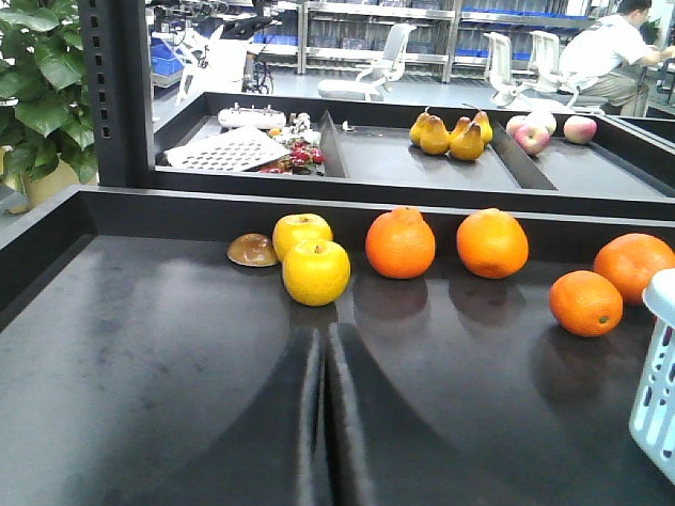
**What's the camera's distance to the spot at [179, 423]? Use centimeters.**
Approx. 45.8 centimeters

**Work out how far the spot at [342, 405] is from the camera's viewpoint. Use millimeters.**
Approx. 88 millimeters

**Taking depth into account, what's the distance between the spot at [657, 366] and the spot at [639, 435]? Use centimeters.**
Approx. 6.7 centimeters

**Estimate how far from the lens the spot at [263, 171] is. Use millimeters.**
Approx. 1033 millimeters

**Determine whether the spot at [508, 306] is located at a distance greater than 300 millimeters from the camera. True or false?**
True

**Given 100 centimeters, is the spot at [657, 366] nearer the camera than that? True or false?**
True

